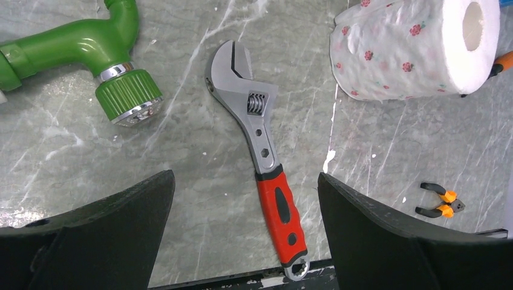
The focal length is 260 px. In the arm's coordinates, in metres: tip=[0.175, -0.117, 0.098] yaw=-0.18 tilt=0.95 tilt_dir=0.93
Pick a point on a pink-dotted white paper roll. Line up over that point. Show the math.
Pink-dotted white paper roll: pixel (411, 51)
Spot straight below the gripper: (193, 159)
Gap right in the image: about 0.157 m
Gap up in the image: about 0.094 m
Image right, in the arm's axes = (cos(yaw), sin(yaw)) = (cos(-0.18), sin(-0.18)) = (0.984, -0.179)
Image up, in the arm's axes = (-sin(yaw), cos(yaw)) = (0.179, 0.984)
Move = gap right * image right + gap up * image up = 0.157 * (0.984, -0.179) + 0.094 * (0.179, 0.984) = (0.171, 0.064) m
Target = tip + move = (0.175, -0.117) + (0.171, 0.064) = (0.346, -0.053) m
Distance to move = sqrt(0.171^2 + 0.064^2) = 0.183 m
Lined up already (within 0.02 m)? 0.183 >= 0.02, so no
